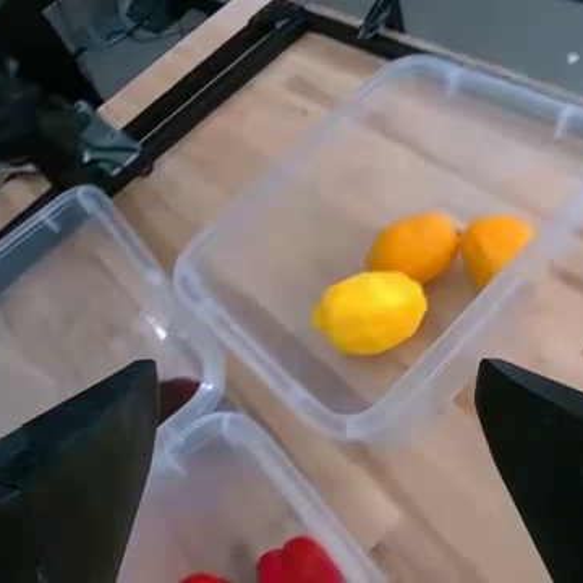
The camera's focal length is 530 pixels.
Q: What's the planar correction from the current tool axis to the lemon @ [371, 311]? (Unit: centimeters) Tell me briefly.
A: Move 5.8 centimeters right and 9.7 centimeters down.
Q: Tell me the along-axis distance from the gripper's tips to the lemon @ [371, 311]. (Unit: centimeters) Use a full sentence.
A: The axial distance from the jaws to the lemon @ [371, 311] is 27.0 centimeters.
